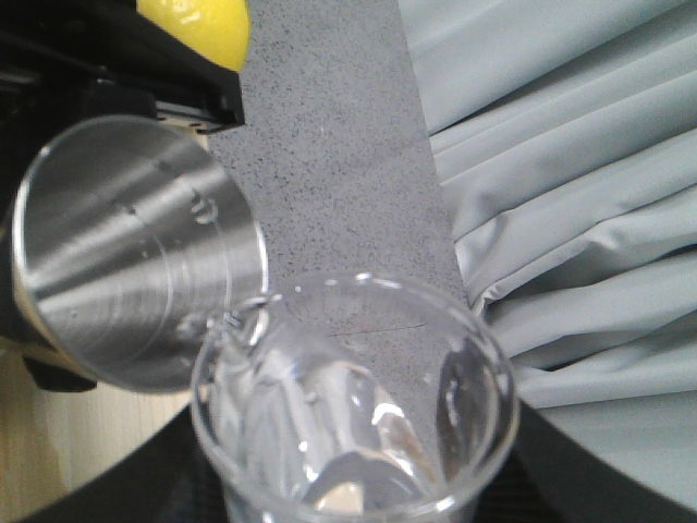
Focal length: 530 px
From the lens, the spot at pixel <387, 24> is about 561 mm away.
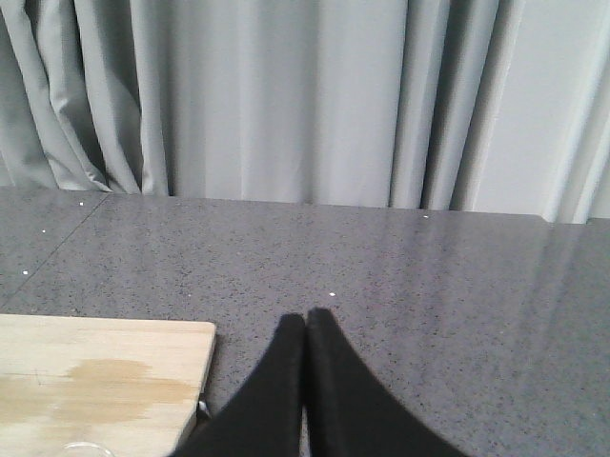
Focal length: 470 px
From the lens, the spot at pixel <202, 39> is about 651 mm away.
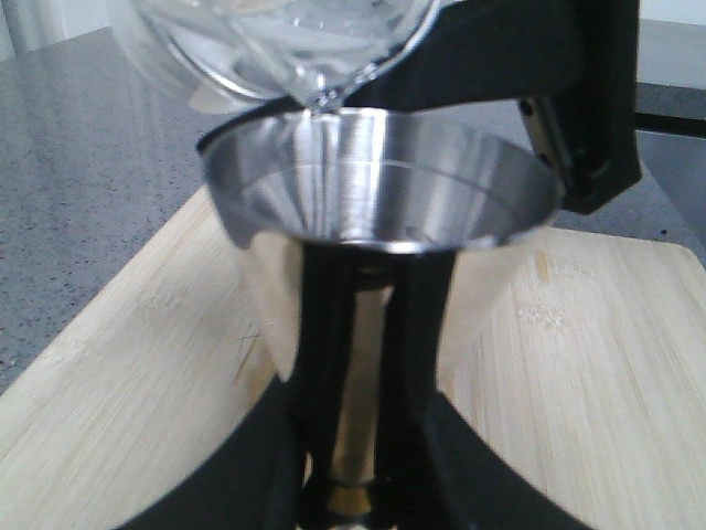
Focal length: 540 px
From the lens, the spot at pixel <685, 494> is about 169 mm away.
